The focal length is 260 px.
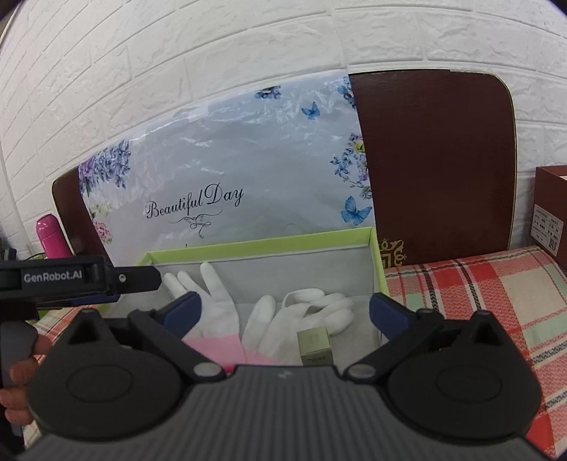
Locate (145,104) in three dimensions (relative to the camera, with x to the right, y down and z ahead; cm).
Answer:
(-21.0, -19.1, 32.3)

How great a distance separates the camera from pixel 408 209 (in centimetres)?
29.5

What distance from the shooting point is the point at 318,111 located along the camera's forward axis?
0.27 m

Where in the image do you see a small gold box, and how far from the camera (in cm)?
(315,346), 17.2 cm

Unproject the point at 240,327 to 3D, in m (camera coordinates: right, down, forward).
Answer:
(-0.049, 0.107, 0.276)

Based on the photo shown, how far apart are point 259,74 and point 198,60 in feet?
0.30

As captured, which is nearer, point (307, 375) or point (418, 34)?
point (307, 375)

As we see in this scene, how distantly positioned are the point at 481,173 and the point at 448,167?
0.164ft

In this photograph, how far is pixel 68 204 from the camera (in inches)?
16.77

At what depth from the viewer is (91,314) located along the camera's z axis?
0.233ft

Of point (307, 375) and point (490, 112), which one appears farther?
point (490, 112)

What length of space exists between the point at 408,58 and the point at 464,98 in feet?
0.27

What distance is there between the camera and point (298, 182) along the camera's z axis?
0.31 metres

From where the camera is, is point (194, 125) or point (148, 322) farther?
point (194, 125)

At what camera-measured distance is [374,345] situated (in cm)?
22.3

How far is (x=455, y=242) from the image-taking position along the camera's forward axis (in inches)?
11.66

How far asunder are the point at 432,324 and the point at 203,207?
12.78 inches

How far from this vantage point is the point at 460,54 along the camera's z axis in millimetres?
214
